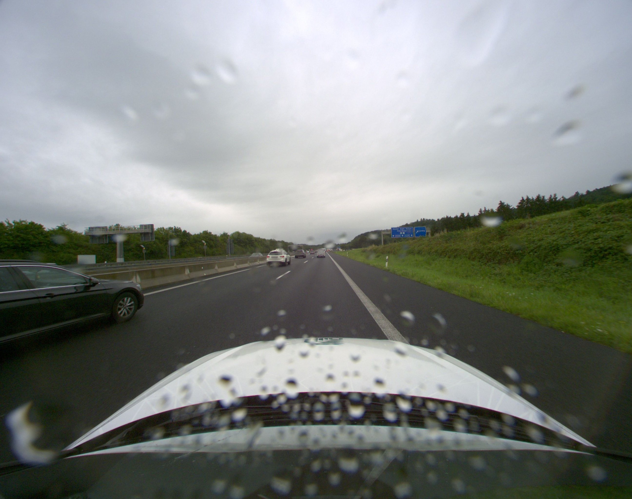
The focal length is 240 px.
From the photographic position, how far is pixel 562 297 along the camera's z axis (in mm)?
6219

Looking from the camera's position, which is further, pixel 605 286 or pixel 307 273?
pixel 307 273

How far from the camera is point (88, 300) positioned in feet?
14.8

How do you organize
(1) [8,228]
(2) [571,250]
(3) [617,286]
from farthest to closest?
(1) [8,228], (2) [571,250], (3) [617,286]

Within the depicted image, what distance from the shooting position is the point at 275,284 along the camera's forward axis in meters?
11.1

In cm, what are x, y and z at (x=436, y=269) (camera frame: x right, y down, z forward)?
(737, 135, 1506)

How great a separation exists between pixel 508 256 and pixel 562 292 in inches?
195

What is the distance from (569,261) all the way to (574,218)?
356 centimetres

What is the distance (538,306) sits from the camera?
571 cm

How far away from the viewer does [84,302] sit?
441 centimetres

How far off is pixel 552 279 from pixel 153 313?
1232 cm

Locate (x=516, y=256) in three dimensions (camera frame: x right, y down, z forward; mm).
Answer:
(9281, 405, 11192)

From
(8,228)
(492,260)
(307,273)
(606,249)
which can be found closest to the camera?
(606,249)

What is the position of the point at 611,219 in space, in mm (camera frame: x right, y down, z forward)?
(10758, -1059, 8751)

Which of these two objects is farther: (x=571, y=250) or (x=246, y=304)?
(x=571, y=250)

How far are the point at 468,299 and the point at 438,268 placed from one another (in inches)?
330

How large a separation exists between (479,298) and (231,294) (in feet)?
26.7

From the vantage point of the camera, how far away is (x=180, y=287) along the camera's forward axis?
1058cm

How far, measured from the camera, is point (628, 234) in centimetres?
723

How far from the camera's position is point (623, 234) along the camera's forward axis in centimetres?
745

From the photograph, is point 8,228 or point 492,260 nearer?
point 492,260

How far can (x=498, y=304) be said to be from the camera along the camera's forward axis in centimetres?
637

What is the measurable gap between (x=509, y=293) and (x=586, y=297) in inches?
60.6
